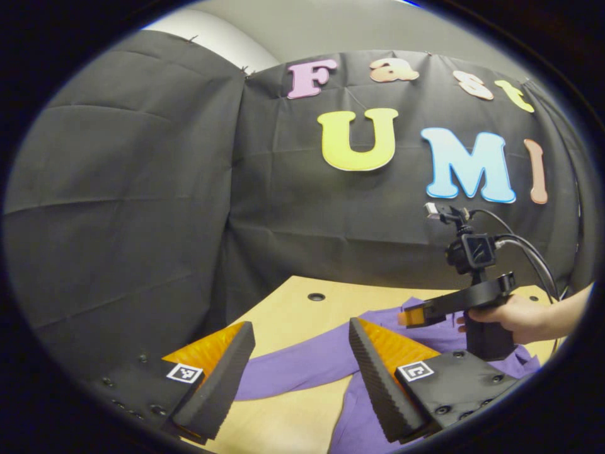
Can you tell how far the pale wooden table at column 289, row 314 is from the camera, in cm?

I'd say 49 centimetres.

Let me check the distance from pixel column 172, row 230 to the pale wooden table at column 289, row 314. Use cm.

I'd say 71 centimetres.

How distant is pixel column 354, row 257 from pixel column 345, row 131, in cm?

My estimate is 64 centimetres.

